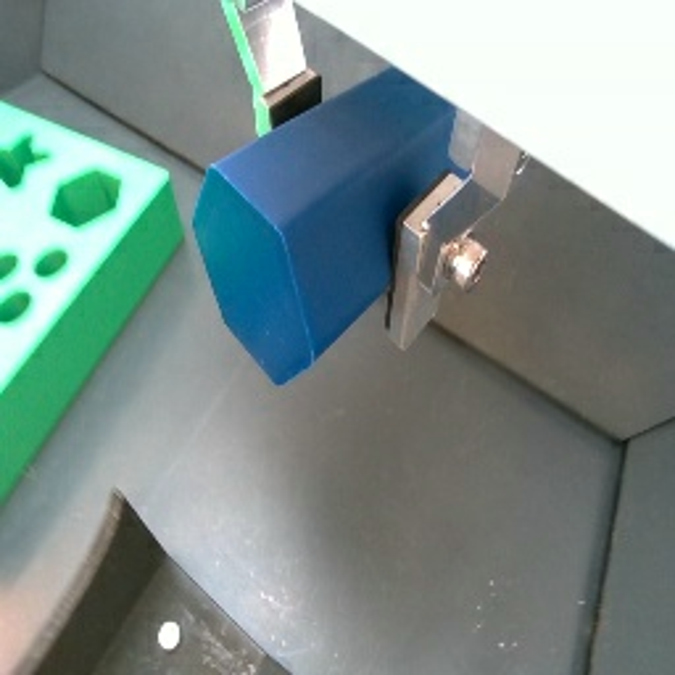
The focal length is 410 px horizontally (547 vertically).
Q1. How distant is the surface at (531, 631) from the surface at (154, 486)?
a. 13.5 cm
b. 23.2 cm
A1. b

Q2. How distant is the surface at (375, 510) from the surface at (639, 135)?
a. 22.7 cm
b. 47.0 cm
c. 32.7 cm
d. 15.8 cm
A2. a

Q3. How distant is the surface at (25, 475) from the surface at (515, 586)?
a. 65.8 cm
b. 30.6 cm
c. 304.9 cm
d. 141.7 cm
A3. b

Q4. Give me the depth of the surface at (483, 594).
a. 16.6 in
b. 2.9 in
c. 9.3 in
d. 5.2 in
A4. c

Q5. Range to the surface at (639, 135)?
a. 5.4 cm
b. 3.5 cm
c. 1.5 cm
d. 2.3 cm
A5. a

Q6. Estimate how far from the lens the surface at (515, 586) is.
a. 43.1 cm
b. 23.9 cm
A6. b

